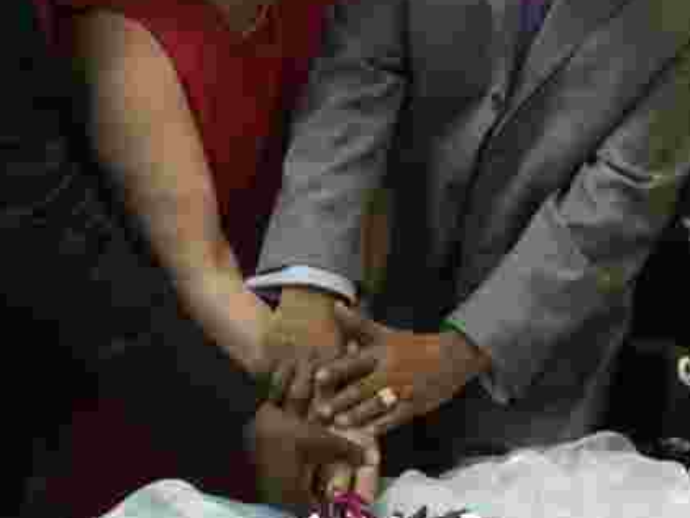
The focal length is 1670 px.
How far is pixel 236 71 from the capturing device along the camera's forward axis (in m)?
1.93

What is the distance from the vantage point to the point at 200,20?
1.91 m

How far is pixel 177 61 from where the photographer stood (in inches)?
74.2

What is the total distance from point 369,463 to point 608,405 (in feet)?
1.52

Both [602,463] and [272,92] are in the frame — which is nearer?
[602,463]

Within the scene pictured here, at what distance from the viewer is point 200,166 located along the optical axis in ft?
6.17

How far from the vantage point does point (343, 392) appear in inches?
73.0

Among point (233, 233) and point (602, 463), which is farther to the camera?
point (233, 233)

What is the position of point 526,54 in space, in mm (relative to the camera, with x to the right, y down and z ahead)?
(214, -239, 1953)

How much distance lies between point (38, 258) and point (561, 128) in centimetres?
63

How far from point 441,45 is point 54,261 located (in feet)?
1.76

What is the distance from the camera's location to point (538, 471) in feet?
5.45

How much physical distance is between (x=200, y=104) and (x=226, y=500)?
1.62 feet

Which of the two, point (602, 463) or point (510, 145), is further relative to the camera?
point (510, 145)

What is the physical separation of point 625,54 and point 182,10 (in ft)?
1.67

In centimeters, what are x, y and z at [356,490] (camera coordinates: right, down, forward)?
(1, 24, 174)

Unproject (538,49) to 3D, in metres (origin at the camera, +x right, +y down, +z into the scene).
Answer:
(0.22, -0.24, 1.93)

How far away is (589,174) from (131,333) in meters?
0.56

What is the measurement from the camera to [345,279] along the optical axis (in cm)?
193

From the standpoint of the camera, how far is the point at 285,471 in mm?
1760

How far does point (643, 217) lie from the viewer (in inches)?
76.0
